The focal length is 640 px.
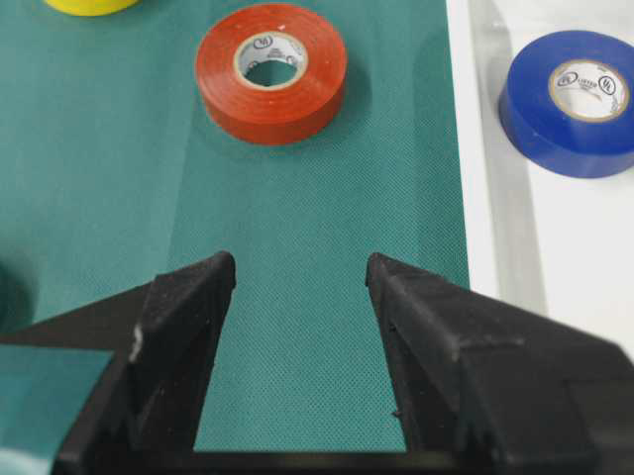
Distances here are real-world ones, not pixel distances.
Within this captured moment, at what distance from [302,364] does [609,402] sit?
0.198 meters

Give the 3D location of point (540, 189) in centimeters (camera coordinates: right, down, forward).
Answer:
(10.7, -2.7, 30.3)

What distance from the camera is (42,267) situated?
0.292m

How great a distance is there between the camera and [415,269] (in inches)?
5.32

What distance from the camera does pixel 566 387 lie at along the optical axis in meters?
0.080

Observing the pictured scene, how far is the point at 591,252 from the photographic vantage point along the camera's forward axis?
28.9 cm

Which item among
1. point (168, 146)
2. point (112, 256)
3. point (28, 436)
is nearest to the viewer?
point (28, 436)

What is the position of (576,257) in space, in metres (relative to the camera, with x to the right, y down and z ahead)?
(0.118, 0.005, 0.288)

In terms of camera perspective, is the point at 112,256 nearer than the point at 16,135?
Yes

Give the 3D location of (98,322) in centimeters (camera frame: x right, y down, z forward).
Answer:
(-3.3, 1.2, 10.0)

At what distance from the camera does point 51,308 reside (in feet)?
0.929

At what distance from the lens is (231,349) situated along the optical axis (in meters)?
0.274

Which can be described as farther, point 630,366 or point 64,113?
point 64,113

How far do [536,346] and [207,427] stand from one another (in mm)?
195

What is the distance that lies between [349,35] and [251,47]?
57mm

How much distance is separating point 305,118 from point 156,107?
81mm

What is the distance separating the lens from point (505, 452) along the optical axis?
0.079 m

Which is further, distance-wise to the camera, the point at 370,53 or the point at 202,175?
the point at 370,53

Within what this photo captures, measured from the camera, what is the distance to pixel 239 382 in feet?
0.879

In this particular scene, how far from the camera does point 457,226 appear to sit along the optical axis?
29.6 cm

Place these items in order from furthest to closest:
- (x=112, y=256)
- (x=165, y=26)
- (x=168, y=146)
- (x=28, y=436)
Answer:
1. (x=165, y=26)
2. (x=168, y=146)
3. (x=112, y=256)
4. (x=28, y=436)

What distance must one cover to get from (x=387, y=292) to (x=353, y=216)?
16.2cm

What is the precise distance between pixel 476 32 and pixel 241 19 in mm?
122
